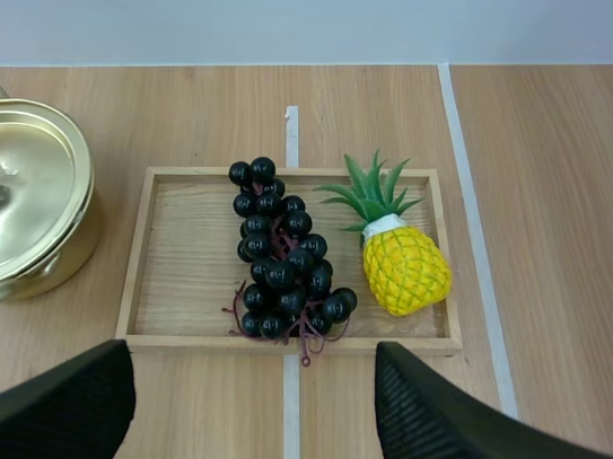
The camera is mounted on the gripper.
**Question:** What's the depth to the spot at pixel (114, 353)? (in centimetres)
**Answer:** around 10.5 centimetres

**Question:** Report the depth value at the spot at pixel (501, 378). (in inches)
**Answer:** around 13.3 inches

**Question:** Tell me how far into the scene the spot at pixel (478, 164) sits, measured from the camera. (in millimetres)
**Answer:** around 425 millimetres

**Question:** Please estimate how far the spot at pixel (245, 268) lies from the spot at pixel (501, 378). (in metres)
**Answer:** around 0.223 metres

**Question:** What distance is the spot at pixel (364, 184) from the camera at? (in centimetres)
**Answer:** around 34.6 centimetres

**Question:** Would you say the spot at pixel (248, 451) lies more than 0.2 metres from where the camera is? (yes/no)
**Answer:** yes

